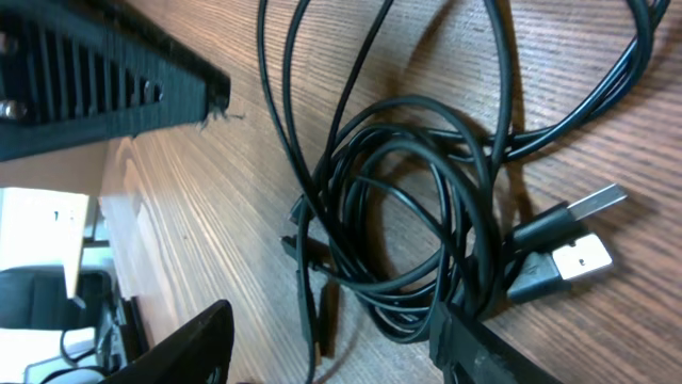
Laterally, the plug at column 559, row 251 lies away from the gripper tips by 7 centimetres right.
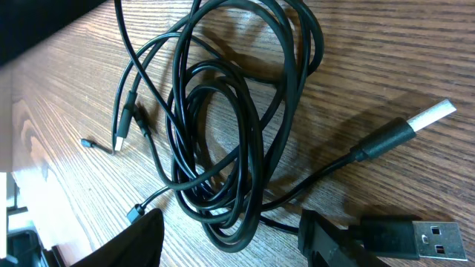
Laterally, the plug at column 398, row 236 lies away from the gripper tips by 6 centimetres right.
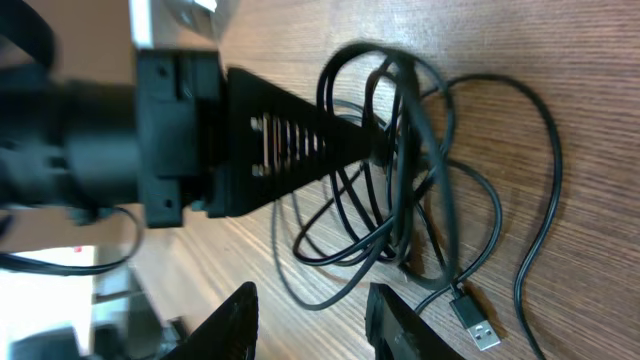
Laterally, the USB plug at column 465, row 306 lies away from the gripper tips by 8 centimetres right.
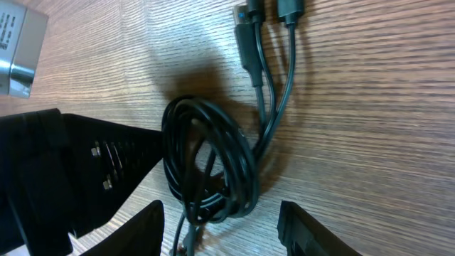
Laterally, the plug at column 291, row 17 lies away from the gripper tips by 3 centimetres right.
